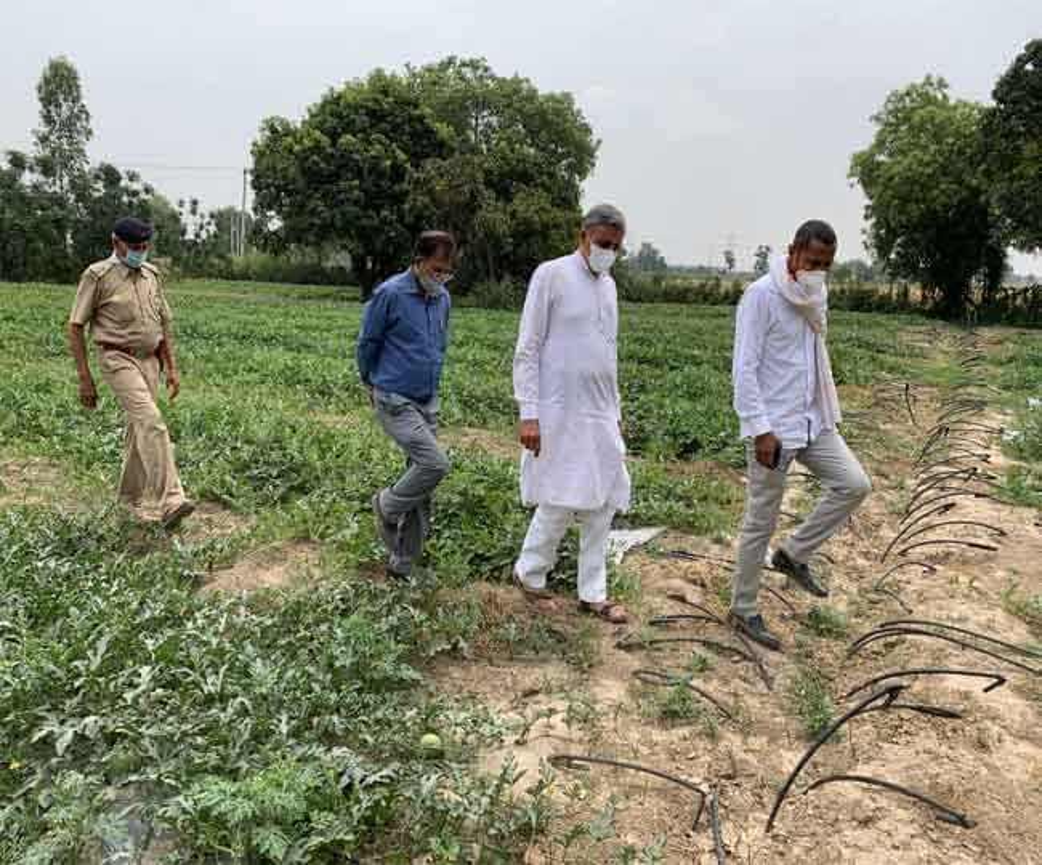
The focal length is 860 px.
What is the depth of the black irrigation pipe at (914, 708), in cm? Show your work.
Edges: (867, 708), (962, 716)
Physical size ~ 35.7 cm
Size in the image = sqrt((962 - 867)**2 + (716 - 708)**2) = 95 px
Distance = focal length * physical size / size in the image = 860 * 35.7 / 95 = 323.2 cm
